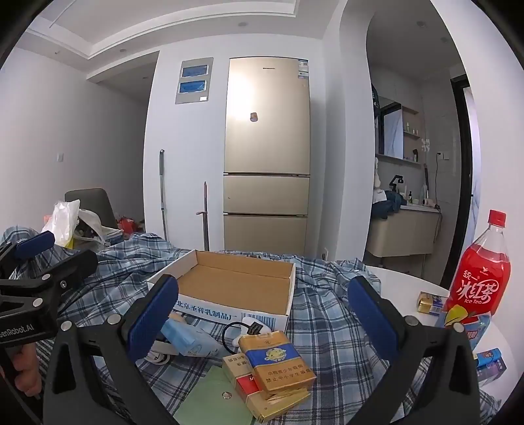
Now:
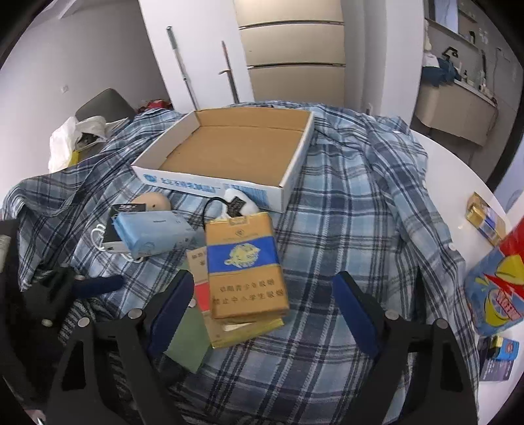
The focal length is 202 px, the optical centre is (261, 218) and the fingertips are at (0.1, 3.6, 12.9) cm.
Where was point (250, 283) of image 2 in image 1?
[287, 368]
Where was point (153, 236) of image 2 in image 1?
[201, 341]
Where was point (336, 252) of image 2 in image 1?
[329, 353]
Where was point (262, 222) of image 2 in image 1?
[280, 336]
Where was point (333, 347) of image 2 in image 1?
[347, 404]
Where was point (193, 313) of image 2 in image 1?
[234, 400]
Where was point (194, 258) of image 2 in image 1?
[230, 361]
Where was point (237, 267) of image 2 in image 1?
[274, 361]
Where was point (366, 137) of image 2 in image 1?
[335, 278]
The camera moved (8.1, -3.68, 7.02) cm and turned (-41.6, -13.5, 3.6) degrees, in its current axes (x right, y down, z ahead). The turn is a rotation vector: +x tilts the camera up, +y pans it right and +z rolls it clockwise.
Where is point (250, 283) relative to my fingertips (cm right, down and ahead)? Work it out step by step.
Match in image 1: (287, 368)
Lens distortion: too large to triangulate
Depth ≈ 12.9 cm
Right of the camera = (x - centre x) × depth / focal length = (250 - 261) × 12.9 / 202 = -0.7 cm
Down from the camera = (y - centre y) × depth / focal length = (283 - 218) × 12.9 / 202 = 4.2 cm
Offset = (right, down, depth) - fingertips = (-0.7, 4.2, 12.9) - (0.1, 3.6, 12.9) = (-0.8, 0.6, 0.0) cm
Is that point where the fingertips would close? yes
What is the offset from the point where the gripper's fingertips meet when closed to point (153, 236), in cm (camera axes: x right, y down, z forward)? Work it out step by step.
Match in image 1: (201, 341)
Lens distortion: large, but it mostly cancels out here
Without the rotation = (201, 341) rotated by (41.6, 13.5, -3.6) degrees = (259, 181)
Parallax in x = 259 - 153 = 106 px
Pixels from centre = 259 - 261 = -2 px
Depth = (focal length × move right - pixels from centre × move ahead) / parallax = (202 × 8.1 - (-2) × 7.02) / 106 = (1636.2 - (-14.04)) / 106 = 1650.24 / 106 = 15.6 cm
Right of the camera ≈ -9.3 cm
Down from the camera ≈ 1.6 cm
Offset = (right, down, depth) - fingertips = (-9.3, 1.6, 15.6) - (0.1, 3.6, 12.9) = (-9.4, -2.0, 2.7) cm
Is that point where the fingertips would close? no
